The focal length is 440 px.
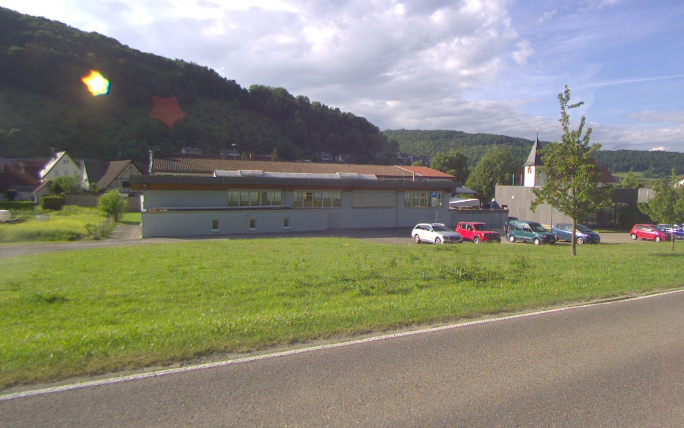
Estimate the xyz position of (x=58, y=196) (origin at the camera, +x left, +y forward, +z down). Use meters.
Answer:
(42.94, 68.75, -2.52)

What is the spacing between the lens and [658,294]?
749cm

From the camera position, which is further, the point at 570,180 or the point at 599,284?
the point at 570,180

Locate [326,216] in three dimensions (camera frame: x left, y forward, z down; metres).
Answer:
(1.49, 43.58, 0.23)

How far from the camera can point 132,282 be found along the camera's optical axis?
35.8ft

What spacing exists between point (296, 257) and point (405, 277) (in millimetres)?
6405

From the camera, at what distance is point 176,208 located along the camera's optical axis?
118 feet

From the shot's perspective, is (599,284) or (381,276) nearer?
(599,284)

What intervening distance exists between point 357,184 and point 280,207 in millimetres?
8810

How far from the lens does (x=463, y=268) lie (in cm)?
1131

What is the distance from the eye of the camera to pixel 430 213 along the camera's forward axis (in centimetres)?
4779

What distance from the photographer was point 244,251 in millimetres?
19117

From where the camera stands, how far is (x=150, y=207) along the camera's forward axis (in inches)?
1378

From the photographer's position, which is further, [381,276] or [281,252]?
[281,252]

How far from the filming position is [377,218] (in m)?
45.6

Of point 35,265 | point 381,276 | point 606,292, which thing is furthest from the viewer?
point 35,265

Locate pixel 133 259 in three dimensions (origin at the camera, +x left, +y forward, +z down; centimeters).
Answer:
(787, 1708, 163)

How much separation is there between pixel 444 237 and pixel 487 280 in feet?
53.7

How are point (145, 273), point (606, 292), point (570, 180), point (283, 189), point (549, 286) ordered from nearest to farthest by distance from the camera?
point (606, 292), point (549, 286), point (145, 273), point (570, 180), point (283, 189)

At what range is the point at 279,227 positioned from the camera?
39.9m

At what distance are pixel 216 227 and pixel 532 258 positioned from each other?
28033 millimetres

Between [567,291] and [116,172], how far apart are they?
87.2 m

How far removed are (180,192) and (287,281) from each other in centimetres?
3080
